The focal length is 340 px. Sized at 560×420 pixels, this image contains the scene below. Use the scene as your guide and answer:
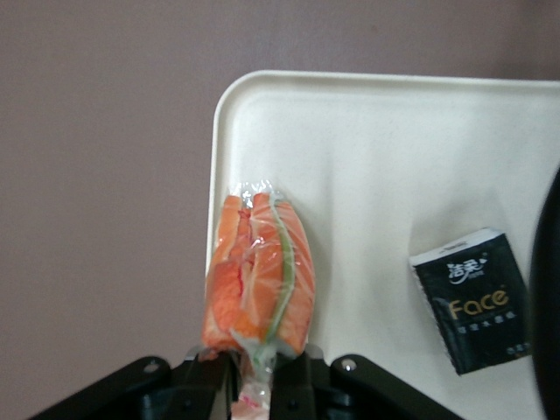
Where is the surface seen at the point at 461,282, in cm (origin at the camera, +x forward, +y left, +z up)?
(18.8, -10.0, -4.0)

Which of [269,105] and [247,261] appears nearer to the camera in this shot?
[247,261]

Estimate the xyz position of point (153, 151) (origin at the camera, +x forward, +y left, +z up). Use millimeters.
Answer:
(240, 93, 42)

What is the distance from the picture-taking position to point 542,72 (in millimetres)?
201

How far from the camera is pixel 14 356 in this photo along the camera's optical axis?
272 millimetres

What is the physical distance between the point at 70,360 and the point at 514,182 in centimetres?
34.6

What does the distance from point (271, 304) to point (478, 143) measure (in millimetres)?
171

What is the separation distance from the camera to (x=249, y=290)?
0.410 feet

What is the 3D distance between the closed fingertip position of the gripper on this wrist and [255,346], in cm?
4.6

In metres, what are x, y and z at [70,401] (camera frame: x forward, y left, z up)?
(0.088, 0.056, -0.050)

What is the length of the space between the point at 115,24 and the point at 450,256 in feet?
0.881

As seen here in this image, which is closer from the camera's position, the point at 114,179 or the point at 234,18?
the point at 234,18

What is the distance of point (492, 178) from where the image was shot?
0.685ft

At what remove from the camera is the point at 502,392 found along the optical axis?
0.219 m

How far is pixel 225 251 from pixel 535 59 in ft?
0.704

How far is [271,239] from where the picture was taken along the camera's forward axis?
155 millimetres

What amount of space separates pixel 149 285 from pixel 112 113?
0.129 meters

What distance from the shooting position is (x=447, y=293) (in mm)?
190

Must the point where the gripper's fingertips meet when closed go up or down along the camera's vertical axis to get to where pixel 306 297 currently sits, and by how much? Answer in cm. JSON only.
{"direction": "up", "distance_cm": 1.9}

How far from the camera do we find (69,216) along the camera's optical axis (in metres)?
0.254

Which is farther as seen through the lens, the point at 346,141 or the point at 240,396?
the point at 346,141

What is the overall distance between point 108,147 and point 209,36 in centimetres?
10.8

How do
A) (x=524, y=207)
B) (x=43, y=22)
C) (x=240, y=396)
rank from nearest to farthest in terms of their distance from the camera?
(x=240, y=396), (x=524, y=207), (x=43, y=22)

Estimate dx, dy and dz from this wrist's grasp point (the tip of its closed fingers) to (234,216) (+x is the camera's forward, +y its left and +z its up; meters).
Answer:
(0.029, 0.017, 0.050)

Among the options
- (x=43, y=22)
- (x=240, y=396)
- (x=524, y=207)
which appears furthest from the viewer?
(x=43, y=22)

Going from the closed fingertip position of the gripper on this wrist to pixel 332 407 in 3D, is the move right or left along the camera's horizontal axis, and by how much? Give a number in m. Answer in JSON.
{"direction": "right", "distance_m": 0.024}

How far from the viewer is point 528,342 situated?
0.611ft
